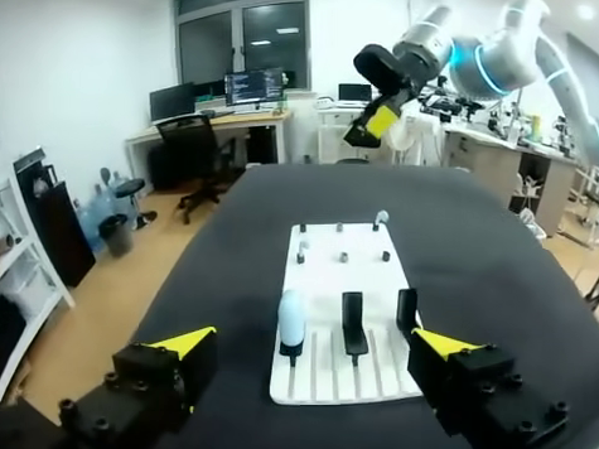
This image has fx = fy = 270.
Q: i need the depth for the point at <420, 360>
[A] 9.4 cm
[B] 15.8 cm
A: [A] 9.4 cm
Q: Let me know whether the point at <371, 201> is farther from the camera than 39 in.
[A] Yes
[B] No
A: [B] No
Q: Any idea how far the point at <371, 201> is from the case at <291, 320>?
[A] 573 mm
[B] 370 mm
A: [B] 370 mm
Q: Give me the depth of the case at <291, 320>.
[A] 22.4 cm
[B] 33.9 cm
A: [A] 22.4 cm
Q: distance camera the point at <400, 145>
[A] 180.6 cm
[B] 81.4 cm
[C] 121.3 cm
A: [C] 121.3 cm
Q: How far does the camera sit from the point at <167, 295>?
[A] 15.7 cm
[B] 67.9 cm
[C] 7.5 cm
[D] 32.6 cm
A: [D] 32.6 cm
